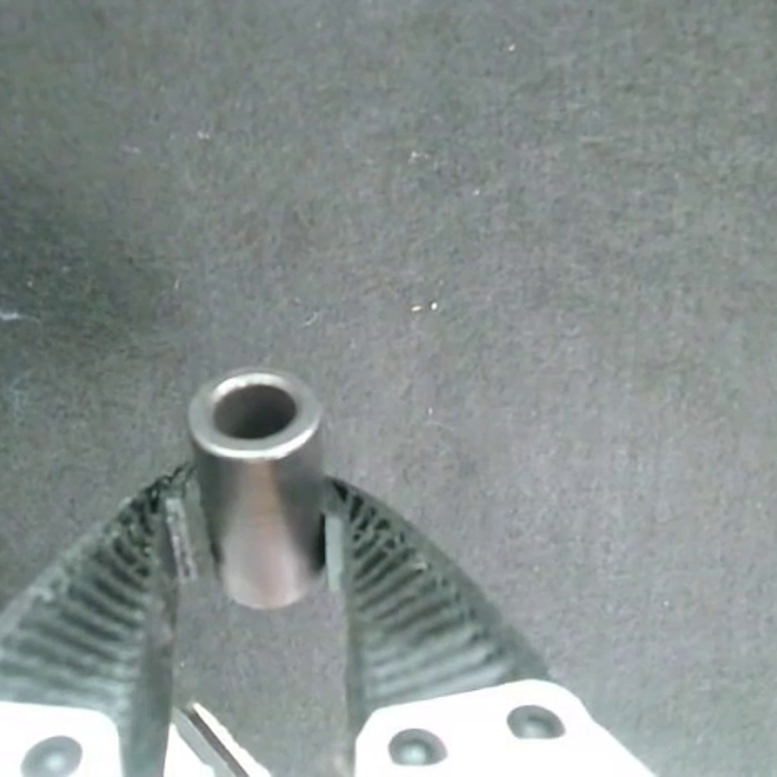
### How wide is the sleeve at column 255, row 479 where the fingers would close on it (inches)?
0.7 inches

